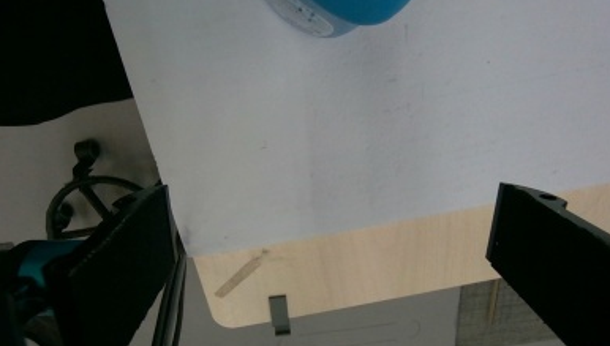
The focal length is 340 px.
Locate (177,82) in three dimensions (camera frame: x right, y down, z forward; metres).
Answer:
(-0.108, -0.077, 0.289)

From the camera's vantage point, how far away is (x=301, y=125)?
1.027ft

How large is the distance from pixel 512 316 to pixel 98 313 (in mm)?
1707

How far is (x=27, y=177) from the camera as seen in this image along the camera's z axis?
0.97 meters

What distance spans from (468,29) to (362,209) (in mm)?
188

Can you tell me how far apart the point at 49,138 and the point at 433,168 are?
40.73 inches

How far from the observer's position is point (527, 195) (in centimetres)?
8.6

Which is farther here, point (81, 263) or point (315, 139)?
point (315, 139)

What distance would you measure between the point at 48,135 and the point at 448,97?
1.05m

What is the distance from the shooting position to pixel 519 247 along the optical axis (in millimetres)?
89

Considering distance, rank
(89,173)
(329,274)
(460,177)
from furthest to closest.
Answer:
(89,173) > (329,274) > (460,177)

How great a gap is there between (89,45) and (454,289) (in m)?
1.39

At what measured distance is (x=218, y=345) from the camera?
4.325 feet

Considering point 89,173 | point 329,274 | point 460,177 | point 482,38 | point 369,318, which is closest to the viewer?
point 482,38

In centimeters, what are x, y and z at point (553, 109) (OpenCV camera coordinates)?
(24.0, -6.1, 33.7)

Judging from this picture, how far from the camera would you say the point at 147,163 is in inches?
39.02

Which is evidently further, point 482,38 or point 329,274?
point 329,274

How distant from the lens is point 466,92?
32.0cm

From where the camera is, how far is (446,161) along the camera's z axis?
1.125ft

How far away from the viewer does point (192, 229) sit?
0.34 meters

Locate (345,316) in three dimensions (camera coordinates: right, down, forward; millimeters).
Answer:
(155, 557, 1327)

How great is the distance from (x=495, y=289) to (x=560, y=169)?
118.6 centimetres

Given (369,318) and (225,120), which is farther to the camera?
(369,318)
